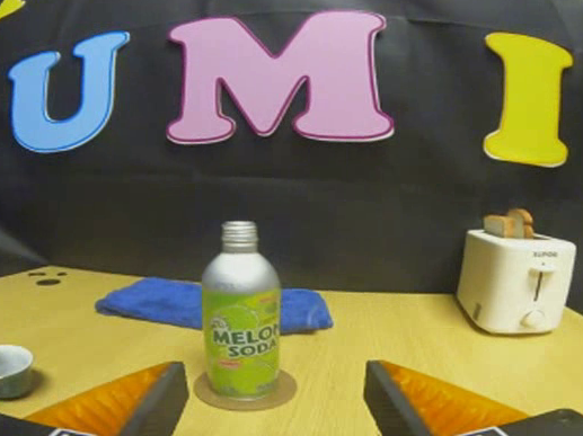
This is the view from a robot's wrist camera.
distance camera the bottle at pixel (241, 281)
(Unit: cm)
The camera is 27.4 cm from the bottle at pixel (241, 281).
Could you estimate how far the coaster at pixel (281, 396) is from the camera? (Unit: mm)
323 mm.
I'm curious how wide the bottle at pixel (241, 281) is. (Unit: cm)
Close to 6.3 cm.
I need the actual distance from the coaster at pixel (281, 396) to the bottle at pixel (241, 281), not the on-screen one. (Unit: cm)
Straight line: 15.0 cm.
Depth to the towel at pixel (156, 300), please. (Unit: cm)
Maybe 54.5 cm.
